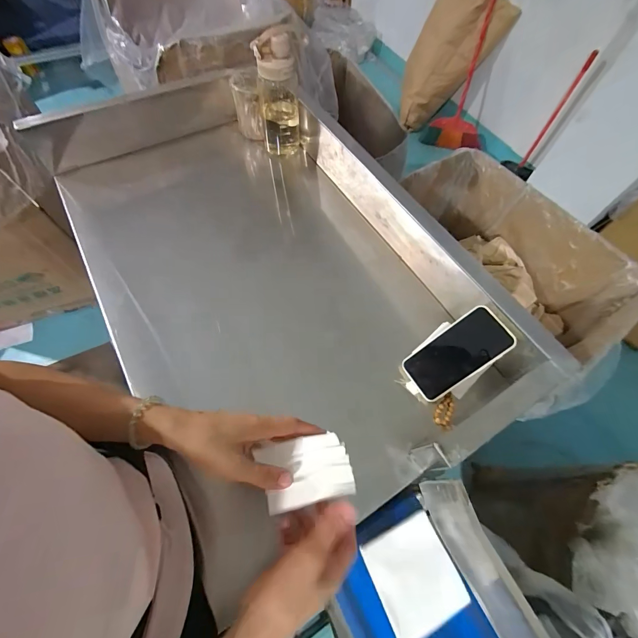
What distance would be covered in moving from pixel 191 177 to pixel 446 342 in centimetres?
61.6

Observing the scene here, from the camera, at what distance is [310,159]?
748mm

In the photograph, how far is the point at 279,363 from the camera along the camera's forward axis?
1.976 feet

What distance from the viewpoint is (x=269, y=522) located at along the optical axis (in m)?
0.446

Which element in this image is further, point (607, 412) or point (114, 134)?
point (607, 412)

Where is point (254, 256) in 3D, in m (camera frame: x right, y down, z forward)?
(-0.126, -0.124, 0.644)

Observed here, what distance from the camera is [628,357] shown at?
1413 millimetres

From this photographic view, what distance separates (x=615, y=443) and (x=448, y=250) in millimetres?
1352

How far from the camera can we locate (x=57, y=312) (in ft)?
4.754

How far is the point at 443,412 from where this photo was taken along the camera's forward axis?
1.595ft

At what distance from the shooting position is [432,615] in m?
0.373

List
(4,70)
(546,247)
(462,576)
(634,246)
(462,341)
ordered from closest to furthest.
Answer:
(462,576), (462,341), (546,247), (4,70), (634,246)

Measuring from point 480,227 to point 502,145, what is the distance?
1360 millimetres

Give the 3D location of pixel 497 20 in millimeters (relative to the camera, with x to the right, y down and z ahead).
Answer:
(877, -1465, 1530)

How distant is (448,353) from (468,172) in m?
0.672

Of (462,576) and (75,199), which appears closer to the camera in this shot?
(462,576)

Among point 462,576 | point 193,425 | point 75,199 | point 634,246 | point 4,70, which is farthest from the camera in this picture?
point 634,246

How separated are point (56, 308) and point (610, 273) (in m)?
1.949

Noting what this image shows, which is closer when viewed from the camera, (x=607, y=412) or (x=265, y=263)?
(x=265, y=263)

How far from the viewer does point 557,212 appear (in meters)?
0.791

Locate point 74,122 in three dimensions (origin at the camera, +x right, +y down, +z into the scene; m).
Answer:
(-0.474, -0.383, 0.627)

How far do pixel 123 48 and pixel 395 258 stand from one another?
1.155 m

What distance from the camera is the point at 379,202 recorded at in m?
0.589
